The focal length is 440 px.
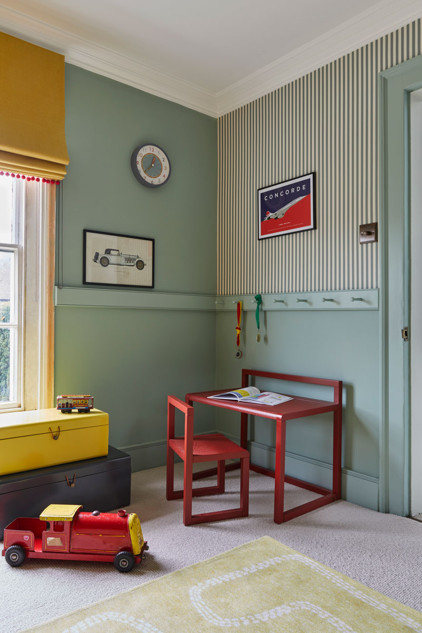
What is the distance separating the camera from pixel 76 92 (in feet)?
9.00

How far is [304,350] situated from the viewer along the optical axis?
2850 mm

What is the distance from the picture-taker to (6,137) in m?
2.38

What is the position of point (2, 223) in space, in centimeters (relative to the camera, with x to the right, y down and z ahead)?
(-122, -54, 256)

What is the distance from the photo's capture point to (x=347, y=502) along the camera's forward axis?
2527 mm

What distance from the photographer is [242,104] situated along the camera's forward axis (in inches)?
130

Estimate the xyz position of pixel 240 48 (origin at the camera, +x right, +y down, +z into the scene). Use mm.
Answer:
(191, -1721, 2803)

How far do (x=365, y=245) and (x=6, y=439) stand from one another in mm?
2162

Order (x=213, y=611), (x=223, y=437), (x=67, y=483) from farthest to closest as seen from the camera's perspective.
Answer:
(x=223, y=437), (x=67, y=483), (x=213, y=611)

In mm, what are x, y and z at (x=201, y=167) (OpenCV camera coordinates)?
(-77, -1172, 3436)

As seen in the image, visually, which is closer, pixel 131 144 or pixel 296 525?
pixel 296 525

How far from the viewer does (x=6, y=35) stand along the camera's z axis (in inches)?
94.8

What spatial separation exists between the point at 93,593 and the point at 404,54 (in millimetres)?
2930

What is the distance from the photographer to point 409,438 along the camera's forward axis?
2338mm

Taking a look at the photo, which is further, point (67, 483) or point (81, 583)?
point (67, 483)

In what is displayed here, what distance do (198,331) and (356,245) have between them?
138 centimetres

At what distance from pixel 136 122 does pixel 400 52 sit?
66.2 inches

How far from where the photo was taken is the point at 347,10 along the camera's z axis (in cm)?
243

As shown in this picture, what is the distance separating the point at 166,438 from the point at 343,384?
1.23 meters

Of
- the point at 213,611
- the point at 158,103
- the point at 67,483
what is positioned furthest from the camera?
the point at 158,103

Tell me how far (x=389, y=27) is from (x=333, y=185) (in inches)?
33.6

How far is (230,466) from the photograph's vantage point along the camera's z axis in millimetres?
3008

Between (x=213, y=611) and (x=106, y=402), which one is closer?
(x=213, y=611)
